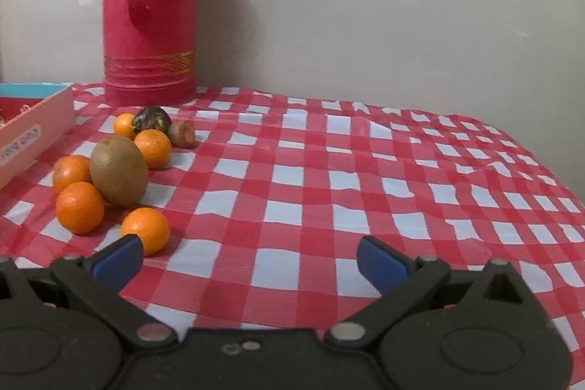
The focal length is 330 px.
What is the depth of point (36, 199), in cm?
25.2
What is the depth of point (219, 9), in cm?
52.3
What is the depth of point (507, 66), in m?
0.478
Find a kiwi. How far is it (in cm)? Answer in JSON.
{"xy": [119, 170], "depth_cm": 23.4}
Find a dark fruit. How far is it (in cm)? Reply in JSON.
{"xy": [151, 118], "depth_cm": 34.4}
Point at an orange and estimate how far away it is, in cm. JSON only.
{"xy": [80, 204], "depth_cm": 21.1}
